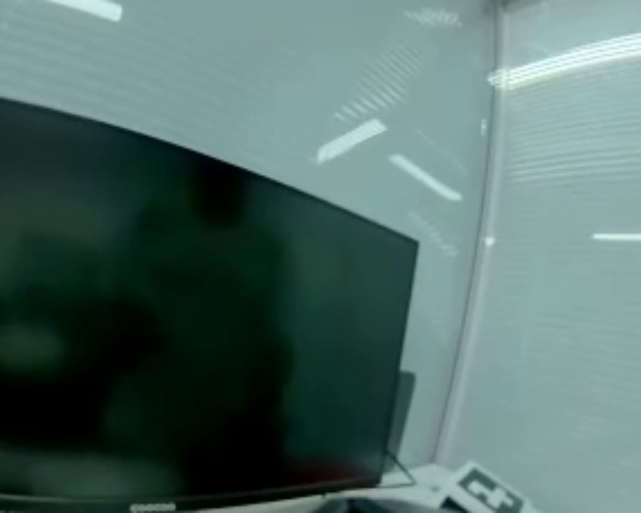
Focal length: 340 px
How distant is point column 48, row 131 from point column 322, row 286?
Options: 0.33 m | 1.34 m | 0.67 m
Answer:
0.33 m
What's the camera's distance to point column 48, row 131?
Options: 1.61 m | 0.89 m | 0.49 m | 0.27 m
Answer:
0.27 m
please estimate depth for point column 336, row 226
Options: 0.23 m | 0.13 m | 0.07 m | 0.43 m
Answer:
0.43 m
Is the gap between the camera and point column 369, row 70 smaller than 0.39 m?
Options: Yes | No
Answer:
No
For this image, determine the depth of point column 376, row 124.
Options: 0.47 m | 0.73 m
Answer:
0.73 m
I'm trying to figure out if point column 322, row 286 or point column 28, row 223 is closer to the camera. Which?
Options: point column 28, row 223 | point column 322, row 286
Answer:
point column 28, row 223
